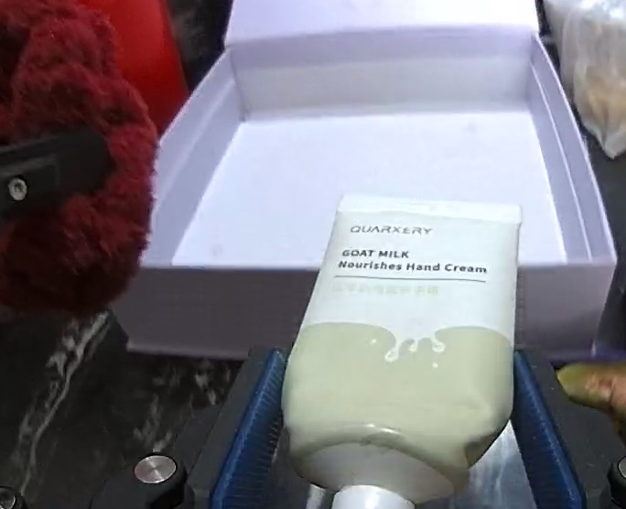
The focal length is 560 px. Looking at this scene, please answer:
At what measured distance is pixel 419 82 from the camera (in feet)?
1.260

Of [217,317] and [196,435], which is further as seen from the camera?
[217,317]

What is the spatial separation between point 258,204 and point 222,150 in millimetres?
67

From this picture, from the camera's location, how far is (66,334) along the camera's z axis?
29.3 cm

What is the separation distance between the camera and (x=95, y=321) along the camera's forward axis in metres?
0.297

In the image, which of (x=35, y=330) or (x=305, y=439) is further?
(x=35, y=330)

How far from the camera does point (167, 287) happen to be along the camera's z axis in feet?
0.782

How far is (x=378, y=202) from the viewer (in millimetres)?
155

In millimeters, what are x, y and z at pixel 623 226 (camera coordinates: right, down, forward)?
(170, -13, 277)

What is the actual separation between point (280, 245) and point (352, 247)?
169 millimetres

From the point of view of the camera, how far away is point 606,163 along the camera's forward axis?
0.318 metres

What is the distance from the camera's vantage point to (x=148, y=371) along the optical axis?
266mm

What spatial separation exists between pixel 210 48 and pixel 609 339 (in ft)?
1.303

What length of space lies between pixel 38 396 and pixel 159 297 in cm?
9.7

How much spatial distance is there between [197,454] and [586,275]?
6.42 inches

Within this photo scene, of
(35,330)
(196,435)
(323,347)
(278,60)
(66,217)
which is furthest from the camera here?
(278,60)

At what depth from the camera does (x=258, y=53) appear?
391 millimetres

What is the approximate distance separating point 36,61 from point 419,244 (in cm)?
11.9

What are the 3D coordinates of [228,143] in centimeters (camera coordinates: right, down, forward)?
(-6.1, -7.8, 39.4)

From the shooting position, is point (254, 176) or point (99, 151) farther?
point (254, 176)

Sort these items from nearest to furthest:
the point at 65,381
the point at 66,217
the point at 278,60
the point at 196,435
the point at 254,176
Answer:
the point at 196,435
the point at 66,217
the point at 65,381
the point at 254,176
the point at 278,60

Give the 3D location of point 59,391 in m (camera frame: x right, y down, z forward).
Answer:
(-0.132, 0.071, 0.265)

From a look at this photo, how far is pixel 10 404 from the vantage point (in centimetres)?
26.3
